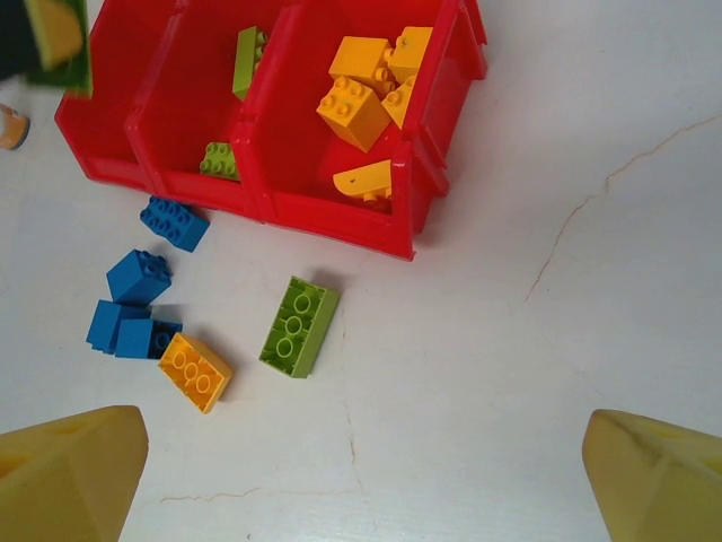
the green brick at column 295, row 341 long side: 63 millimeters
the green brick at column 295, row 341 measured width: 37 millimeters
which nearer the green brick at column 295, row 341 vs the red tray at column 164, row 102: the green brick
